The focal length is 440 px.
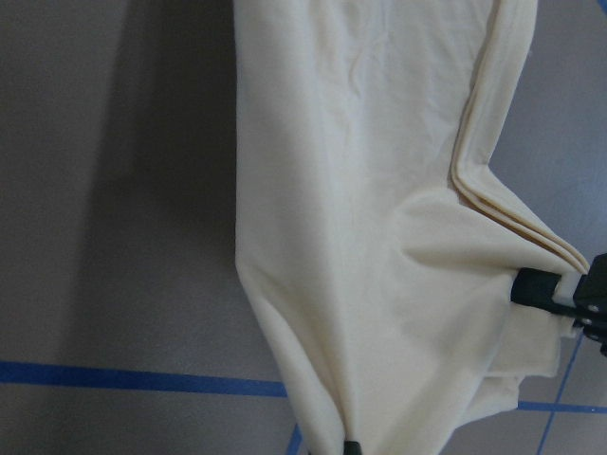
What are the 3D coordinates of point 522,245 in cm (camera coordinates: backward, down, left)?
(-29.0, 1.0, -14.3)

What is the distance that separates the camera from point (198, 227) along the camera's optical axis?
0.761ft

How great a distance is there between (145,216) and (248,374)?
0.382ft

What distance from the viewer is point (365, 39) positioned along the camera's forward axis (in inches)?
9.52

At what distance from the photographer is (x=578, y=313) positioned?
28.1 cm

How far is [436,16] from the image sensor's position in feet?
0.906

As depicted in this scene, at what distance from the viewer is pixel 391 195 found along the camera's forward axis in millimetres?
270

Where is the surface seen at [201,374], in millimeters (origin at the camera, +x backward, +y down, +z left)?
(-250, 82, 58)

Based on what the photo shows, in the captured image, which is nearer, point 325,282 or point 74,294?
point 325,282

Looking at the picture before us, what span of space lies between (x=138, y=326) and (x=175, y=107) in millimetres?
111

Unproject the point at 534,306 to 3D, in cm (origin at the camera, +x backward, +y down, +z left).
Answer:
(-28.9, 5.0, -15.1)

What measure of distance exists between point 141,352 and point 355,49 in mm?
195

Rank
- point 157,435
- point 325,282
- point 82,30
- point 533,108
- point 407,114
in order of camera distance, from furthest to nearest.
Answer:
point 533,108, point 407,114, point 157,435, point 82,30, point 325,282

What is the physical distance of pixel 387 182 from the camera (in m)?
0.268

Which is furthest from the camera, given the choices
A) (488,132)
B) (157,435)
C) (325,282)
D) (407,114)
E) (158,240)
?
(488,132)

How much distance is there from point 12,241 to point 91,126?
0.060m

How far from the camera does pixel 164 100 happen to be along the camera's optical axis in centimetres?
21.0

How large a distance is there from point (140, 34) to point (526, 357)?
29.4cm

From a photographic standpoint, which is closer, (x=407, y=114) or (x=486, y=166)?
(x=407, y=114)

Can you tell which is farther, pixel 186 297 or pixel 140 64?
pixel 186 297

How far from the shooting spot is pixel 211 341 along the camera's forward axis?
0.249m

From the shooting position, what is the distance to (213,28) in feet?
0.709

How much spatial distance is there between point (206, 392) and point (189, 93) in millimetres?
165
